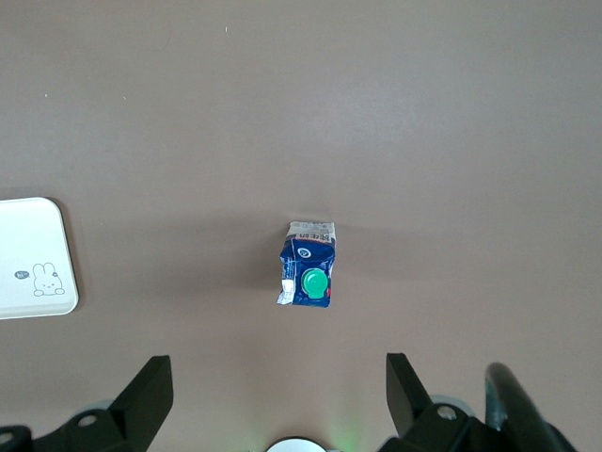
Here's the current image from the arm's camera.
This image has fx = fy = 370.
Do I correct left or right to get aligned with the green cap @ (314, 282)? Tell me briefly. Looks like right.
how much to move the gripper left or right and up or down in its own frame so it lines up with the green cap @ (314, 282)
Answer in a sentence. Move the gripper 28mm right and 40mm down.
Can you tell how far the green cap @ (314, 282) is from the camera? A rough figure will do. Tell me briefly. Around 448mm.
